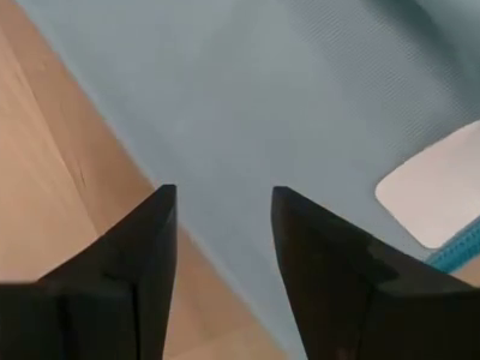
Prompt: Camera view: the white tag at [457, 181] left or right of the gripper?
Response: I'm going with right.

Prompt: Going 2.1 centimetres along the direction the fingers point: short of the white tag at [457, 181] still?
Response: Yes.

